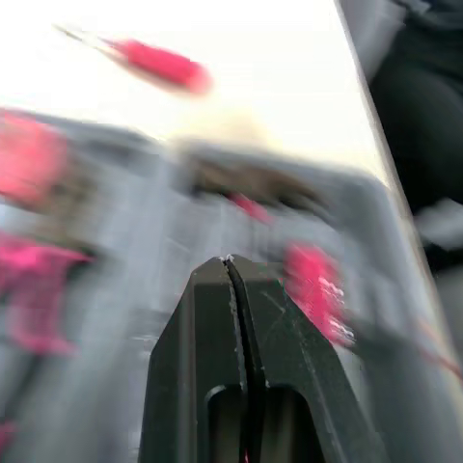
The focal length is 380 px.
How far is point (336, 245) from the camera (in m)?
0.177
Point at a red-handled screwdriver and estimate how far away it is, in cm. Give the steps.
Pixel: (169, 67)
Edge pixels: (129, 64), (139, 41)
Span in the image = √((139 - 129)² + (64 - 41)²) = 25 px
True span ≈ 1.9 cm
Depth = focal length · true span / span in the image = 380 · 1.9 / 25 = 28.9 cm
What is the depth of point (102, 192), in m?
0.177
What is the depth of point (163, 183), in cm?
19.0
